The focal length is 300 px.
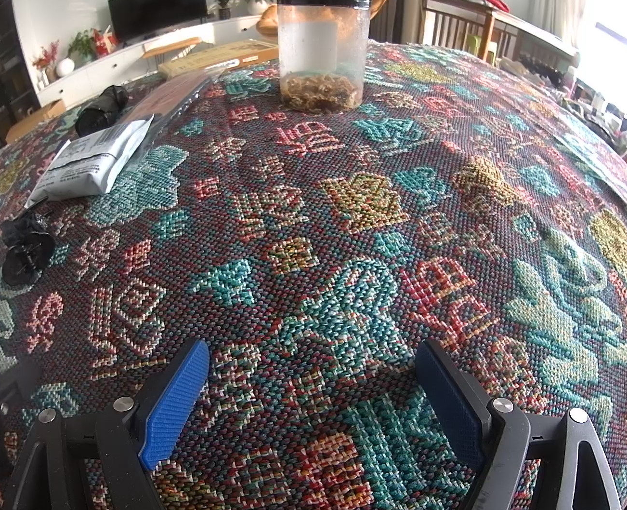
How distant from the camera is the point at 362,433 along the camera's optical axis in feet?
0.312

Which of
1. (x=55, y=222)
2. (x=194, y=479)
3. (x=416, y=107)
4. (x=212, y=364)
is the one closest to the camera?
(x=194, y=479)

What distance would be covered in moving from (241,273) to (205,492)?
0.100m

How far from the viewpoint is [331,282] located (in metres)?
0.137

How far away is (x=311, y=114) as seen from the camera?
9.91 inches

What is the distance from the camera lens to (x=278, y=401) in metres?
0.103

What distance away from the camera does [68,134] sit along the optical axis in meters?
0.285

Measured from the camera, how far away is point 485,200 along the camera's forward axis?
169 millimetres

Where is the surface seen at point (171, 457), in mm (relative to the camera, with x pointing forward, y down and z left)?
(85, 78, 55)

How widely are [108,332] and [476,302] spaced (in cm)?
18.2

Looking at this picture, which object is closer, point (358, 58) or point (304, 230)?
point (304, 230)

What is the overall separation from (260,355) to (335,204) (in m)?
0.095

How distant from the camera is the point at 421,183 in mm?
181

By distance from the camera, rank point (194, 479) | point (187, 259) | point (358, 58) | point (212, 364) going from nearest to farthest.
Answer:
1. point (194, 479)
2. point (212, 364)
3. point (187, 259)
4. point (358, 58)

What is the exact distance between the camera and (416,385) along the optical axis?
4.17 inches

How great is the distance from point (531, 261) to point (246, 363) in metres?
0.165

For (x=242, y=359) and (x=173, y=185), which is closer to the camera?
(x=242, y=359)

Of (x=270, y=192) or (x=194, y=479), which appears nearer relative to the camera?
(x=194, y=479)

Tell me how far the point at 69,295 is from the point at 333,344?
0.153 meters

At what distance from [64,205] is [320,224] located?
21.6 centimetres

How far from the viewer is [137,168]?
0.669 ft

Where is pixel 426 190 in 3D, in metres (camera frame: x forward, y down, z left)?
(0.178, -0.042, -0.072)

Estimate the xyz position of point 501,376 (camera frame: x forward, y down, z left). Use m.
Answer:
(0.103, 0.052, -0.082)
